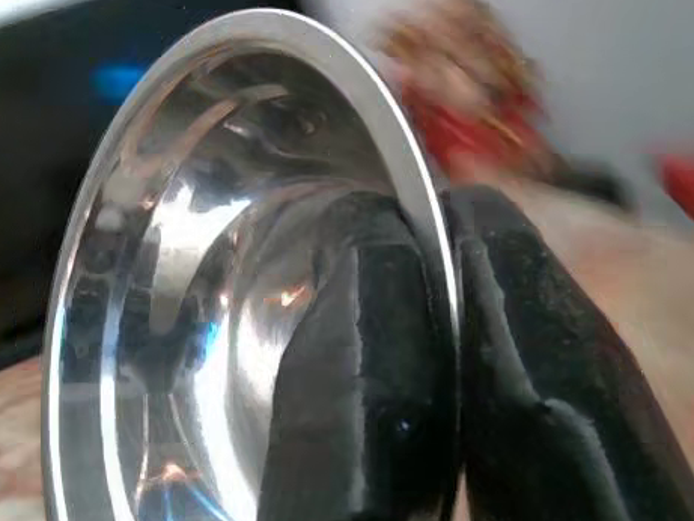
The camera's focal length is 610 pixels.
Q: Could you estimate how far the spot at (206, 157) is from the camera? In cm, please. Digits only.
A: 16.8
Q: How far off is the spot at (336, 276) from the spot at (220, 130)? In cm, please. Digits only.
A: 10.2
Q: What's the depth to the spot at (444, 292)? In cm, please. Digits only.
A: 7.2
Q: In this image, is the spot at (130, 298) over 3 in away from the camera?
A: Yes.
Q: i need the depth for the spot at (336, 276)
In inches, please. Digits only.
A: 2.8
